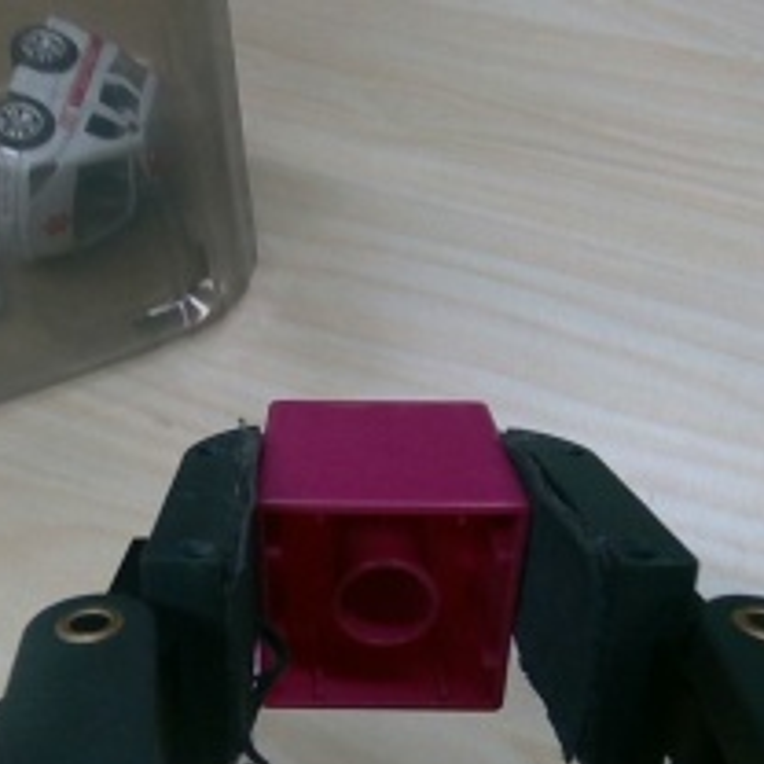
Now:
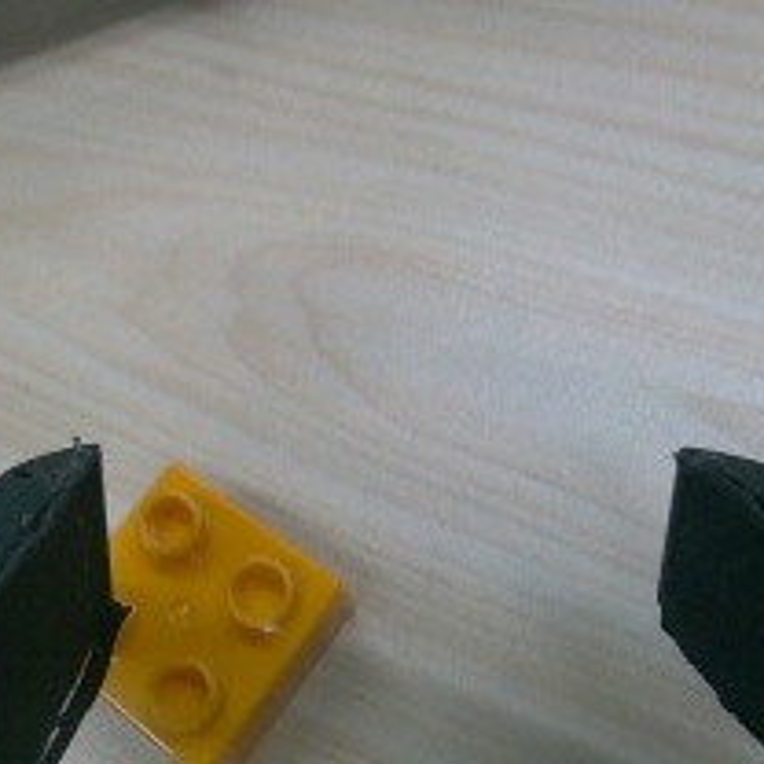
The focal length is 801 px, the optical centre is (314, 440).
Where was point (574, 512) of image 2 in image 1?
out of view
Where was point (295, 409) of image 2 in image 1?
hidden
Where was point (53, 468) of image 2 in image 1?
on the gripper
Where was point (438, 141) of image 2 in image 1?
hidden
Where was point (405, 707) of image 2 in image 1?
out of view
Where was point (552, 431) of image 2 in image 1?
[410, 763]
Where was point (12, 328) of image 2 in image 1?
out of view
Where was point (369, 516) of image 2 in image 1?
out of view
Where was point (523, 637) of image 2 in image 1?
out of view
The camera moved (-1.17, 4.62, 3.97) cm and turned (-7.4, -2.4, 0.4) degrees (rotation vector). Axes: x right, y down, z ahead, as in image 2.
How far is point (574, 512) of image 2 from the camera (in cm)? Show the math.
Match in image 1: out of view, so can't triangulate
Depth ≈ 12.5 cm
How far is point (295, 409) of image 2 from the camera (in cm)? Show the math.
Match in image 1: hidden, so can't triangulate
Depth ≈ 13.8 cm
